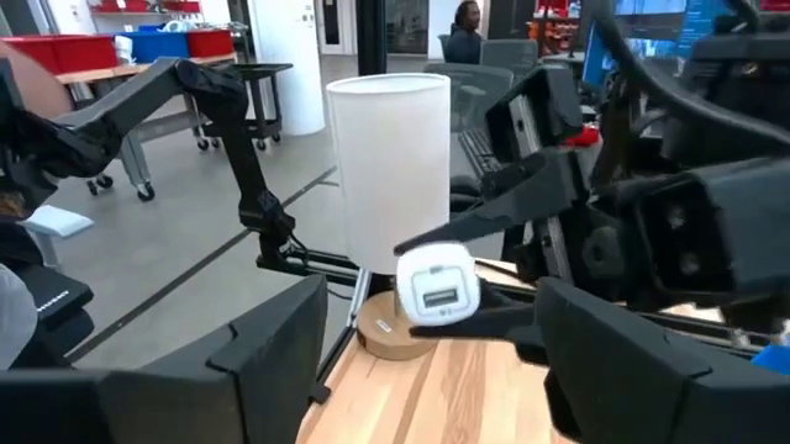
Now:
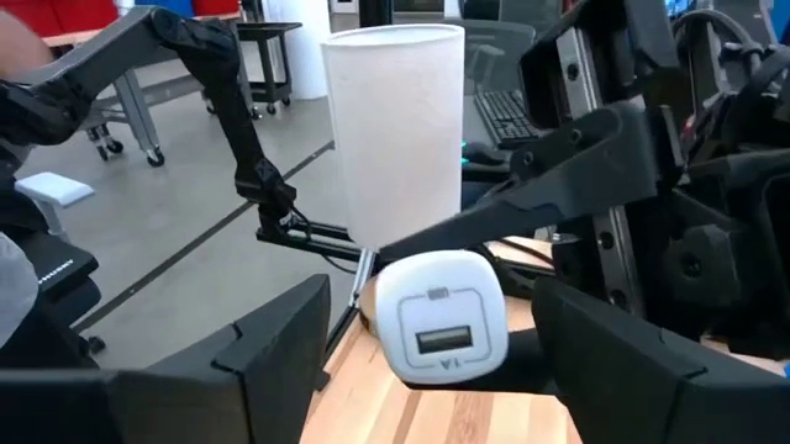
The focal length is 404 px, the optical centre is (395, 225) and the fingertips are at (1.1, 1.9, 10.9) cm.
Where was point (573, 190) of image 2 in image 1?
[519, 205]
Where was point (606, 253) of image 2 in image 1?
[547, 249]
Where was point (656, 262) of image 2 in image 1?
[578, 253]
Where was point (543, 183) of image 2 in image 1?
[500, 200]
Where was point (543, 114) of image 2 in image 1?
[503, 154]
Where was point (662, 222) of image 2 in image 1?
[580, 227]
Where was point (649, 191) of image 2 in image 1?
[567, 205]
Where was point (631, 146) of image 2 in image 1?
[555, 175]
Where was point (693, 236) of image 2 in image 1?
[596, 234]
